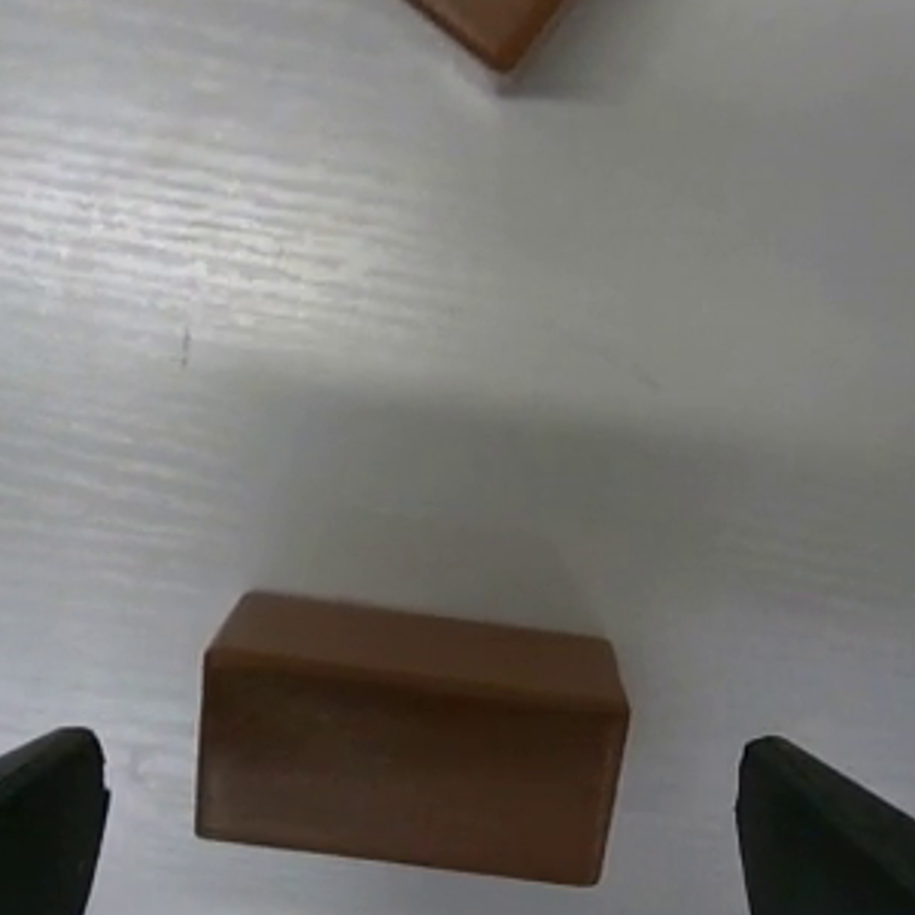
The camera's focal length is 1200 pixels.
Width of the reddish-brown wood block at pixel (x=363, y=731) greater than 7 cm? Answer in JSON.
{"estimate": false}
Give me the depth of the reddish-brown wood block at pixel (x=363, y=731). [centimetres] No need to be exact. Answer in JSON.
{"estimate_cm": 17}
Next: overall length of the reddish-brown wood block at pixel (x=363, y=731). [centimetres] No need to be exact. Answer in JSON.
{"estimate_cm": 6}
